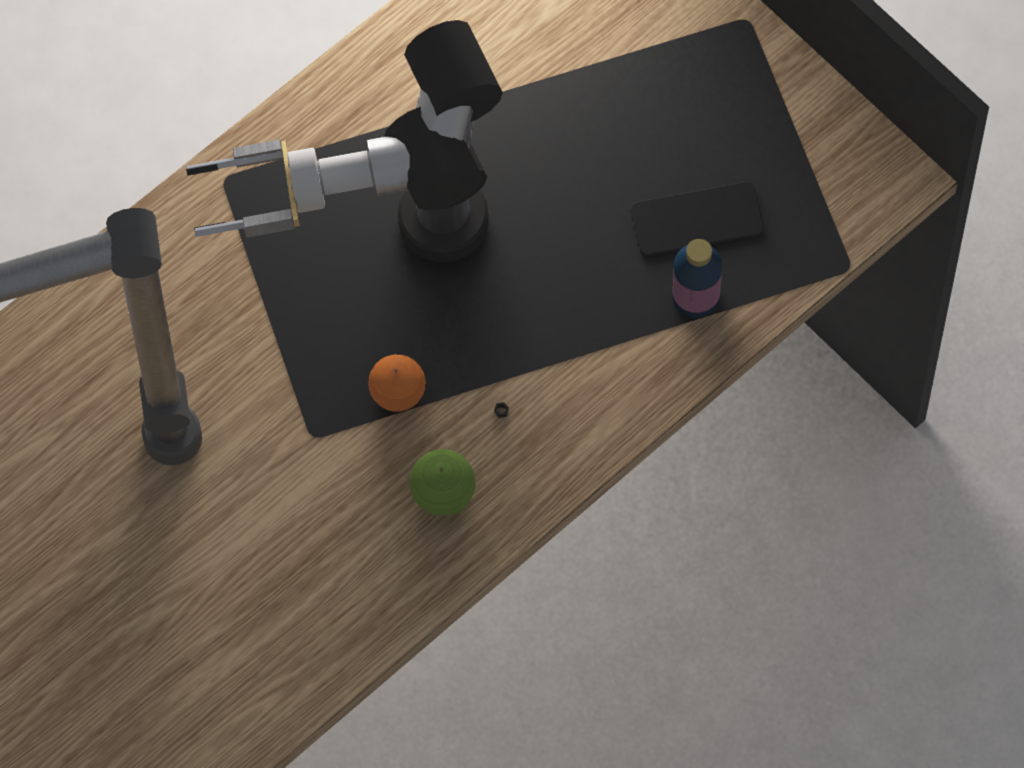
**What's the depth of the bottle at (697, 279) in this frame? Give it in feet. Digits only.**
15.8

**Is pixel (49, 266) nearer the camera than pixel (779, 758) is? (Y/N)**
Y.

**pixel (789, 225) further than 10 ft from cam
(Y/N)**
Y.

**Give me the direct distance from pixel (49, 266) to the bottle at (697, 279). Give it in feet. Digits only.**
2.8

**In the actual world, pixel (147, 374) is how far from pixel (789, 225)? Give it in feet. Digits only.**
2.8

**From pixel (402, 388), how far is pixel (389, 151)? Give it in feet. Digits only.**
1.1

